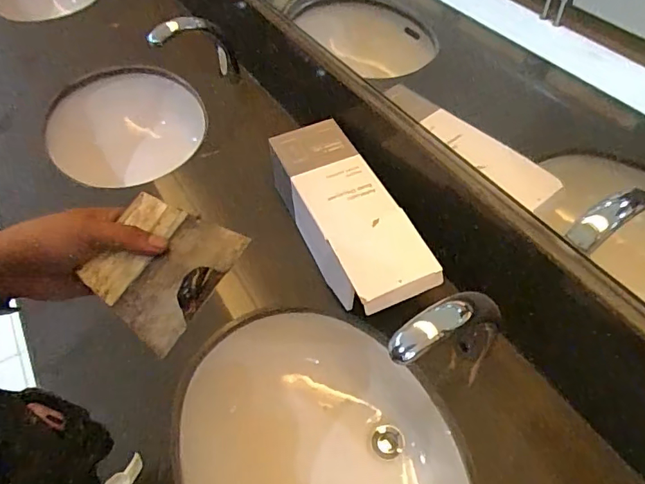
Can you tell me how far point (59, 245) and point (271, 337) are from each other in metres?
0.47

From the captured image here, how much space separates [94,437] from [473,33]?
1.25 metres

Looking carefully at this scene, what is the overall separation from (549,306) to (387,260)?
0.743 ft

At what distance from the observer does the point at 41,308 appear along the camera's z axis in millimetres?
731

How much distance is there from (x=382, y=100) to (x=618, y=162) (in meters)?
0.56

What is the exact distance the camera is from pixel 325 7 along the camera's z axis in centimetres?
135.7

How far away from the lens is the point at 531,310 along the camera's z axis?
0.68 meters

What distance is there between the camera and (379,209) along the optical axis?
718mm

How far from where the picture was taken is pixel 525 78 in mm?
1184

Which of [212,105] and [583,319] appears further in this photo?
[212,105]

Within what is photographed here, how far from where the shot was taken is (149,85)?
3.969 feet

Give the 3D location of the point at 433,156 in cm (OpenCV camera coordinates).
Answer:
(14.9, -11.5, 65.4)

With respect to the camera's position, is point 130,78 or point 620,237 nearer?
point 620,237

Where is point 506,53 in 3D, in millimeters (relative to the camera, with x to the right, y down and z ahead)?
(466, -477, 1221)

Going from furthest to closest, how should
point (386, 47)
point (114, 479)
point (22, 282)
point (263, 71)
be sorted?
point (386, 47) > point (263, 71) > point (114, 479) > point (22, 282)

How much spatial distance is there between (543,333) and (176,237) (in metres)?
0.51

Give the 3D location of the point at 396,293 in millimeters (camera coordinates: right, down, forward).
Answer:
(96, 66, 639)

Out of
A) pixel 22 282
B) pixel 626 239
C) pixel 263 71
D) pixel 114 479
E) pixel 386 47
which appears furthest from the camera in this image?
pixel 386 47

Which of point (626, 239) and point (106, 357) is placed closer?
point (106, 357)

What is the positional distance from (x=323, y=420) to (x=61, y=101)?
100.4cm

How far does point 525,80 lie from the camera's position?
1.18m

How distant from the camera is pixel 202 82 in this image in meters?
1.16

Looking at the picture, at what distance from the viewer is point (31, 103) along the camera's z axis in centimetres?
122.6
